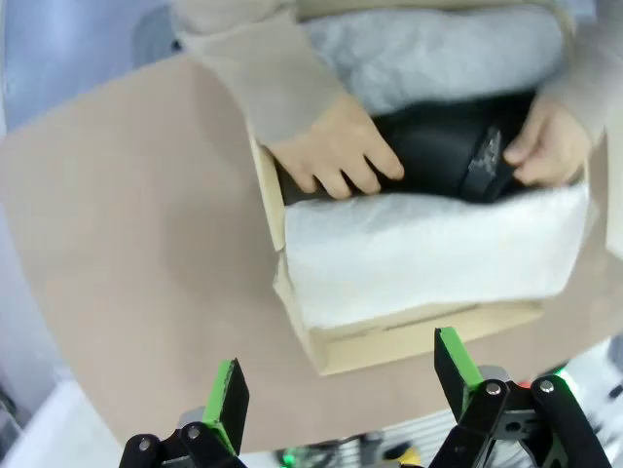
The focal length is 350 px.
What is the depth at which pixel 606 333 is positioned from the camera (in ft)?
1.706

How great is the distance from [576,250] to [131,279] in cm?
52.8

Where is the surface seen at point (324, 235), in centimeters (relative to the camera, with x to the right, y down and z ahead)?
(0.5, -1.5, 30.1)

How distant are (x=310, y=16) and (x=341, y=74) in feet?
0.232

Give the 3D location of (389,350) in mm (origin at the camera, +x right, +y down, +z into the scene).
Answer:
(94, 129, 449)

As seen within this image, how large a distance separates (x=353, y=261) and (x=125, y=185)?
29.7 centimetres

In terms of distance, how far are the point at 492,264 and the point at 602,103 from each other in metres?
0.193

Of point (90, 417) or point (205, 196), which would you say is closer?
point (205, 196)

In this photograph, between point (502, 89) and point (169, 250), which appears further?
point (169, 250)

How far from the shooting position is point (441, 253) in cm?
30.7

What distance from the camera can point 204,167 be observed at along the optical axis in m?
0.389

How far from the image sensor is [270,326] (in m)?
0.460

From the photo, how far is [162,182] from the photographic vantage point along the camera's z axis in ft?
1.280

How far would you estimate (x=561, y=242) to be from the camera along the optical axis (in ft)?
0.930

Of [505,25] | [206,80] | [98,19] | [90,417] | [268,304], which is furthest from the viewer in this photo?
[90,417]

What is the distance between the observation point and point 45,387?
1.433 m

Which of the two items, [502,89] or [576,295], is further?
[576,295]

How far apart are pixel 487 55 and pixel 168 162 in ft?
1.185

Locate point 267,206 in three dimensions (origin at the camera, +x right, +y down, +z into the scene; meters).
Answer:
(-0.043, -0.038, 0.284)

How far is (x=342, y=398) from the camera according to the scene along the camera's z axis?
0.508 meters

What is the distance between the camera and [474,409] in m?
0.085

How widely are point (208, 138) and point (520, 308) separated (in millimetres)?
491

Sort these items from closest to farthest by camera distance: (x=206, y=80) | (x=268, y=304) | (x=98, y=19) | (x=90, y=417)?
(x=206, y=80)
(x=268, y=304)
(x=98, y=19)
(x=90, y=417)
